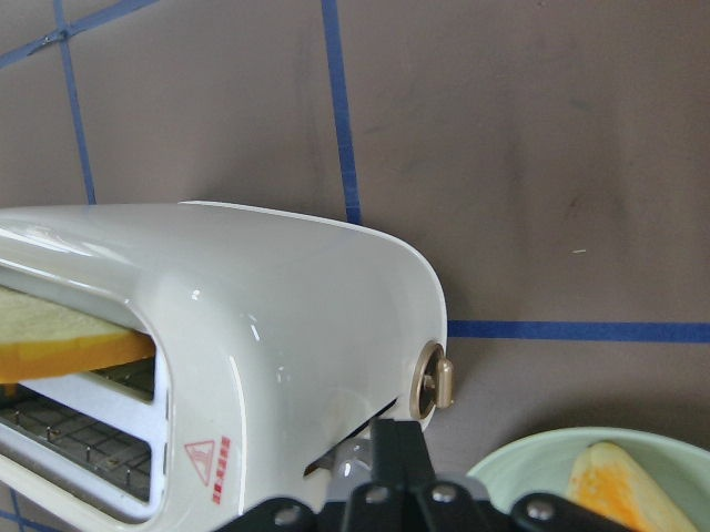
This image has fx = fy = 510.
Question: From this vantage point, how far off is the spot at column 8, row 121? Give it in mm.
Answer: Close to 459 millimeters.

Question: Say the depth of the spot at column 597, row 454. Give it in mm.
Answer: That's 252 millimeters.

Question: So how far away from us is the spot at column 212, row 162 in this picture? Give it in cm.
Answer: About 35.7 centimeters.

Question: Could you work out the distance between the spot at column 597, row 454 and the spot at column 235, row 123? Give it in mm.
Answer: About 289 millimeters.

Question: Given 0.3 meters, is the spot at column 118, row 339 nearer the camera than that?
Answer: Yes

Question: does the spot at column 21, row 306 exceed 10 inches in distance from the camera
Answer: No

